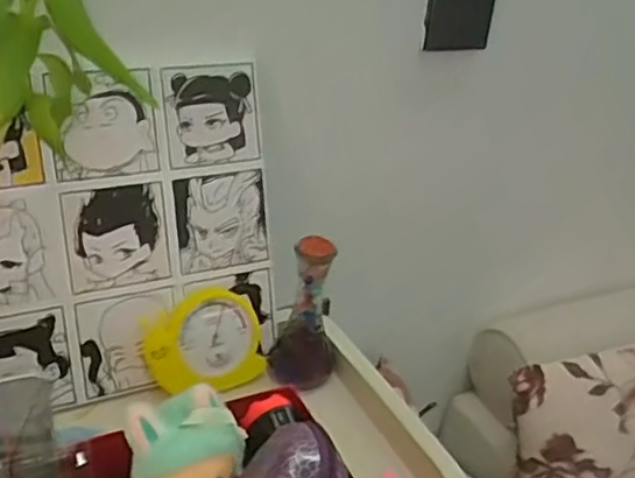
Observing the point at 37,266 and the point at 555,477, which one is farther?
the point at 555,477

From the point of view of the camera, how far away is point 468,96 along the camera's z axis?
55.27 inches

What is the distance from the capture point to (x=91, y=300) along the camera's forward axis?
2.125 feet

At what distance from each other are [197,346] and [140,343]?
53 millimetres

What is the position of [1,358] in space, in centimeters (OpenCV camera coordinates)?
(-27.0, 10.2, 62.0)

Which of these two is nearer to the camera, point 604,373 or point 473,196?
point 604,373

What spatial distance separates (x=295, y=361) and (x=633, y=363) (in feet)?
1.651

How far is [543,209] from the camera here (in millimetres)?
1426

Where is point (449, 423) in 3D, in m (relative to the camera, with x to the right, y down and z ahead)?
(0.203, 0.285, 1.119)

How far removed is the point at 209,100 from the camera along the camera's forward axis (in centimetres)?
66.2

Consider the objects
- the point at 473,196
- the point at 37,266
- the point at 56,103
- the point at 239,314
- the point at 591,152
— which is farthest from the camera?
the point at 473,196

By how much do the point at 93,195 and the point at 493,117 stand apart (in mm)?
964

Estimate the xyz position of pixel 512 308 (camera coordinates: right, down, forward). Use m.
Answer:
(0.427, 0.152, 1.592)

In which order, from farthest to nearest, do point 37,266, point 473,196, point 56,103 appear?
point 473,196 > point 37,266 > point 56,103

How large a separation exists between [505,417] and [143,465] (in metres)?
0.681

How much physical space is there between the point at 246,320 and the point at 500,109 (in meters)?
0.847

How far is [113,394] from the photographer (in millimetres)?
668

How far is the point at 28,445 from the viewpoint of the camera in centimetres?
50.6

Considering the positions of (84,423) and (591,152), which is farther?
(591,152)

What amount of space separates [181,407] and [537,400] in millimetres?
557

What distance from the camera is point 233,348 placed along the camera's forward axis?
0.696 meters

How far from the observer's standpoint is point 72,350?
64.7cm

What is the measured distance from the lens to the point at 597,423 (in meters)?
0.908
